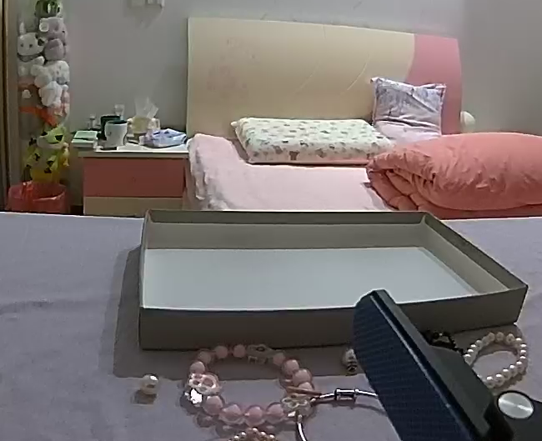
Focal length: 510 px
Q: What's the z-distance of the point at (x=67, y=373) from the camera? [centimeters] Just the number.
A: 30.3
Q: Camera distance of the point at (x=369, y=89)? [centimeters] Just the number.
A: 247.9
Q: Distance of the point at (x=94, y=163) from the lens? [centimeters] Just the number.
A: 202.7
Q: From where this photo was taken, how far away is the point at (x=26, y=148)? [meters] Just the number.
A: 2.109
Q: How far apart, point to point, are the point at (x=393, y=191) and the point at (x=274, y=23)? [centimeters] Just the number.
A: 106.7
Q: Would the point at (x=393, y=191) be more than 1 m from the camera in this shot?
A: yep
